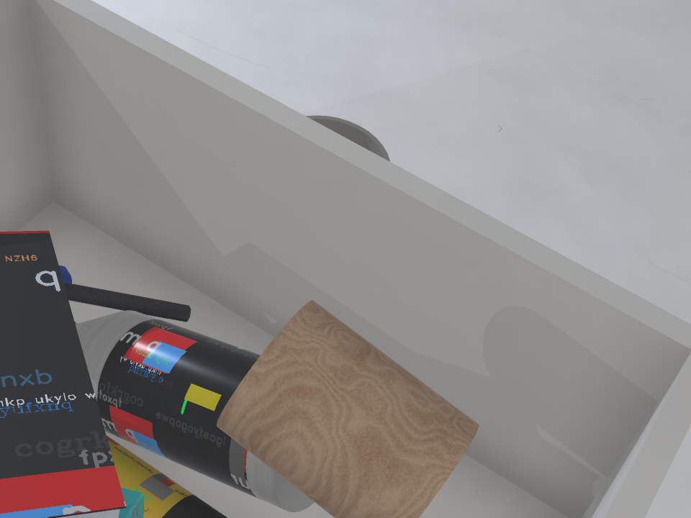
distance from camera to the cylinder at (345, 421):
15.3 inches
viewer distance to the point at (680, 335):
17.8 inches
the point at (533, 352)–the point at (441, 260) distance:
2.5 inches
the point at (441, 260) depth estimate:
19.7 inches
far object the point at (551, 283) vs the point at (101, 278):
The point at (101, 278)
measured depth of the point at (588, 152):
30.3 inches
camera depth of the point at (533, 352):
19.9 inches
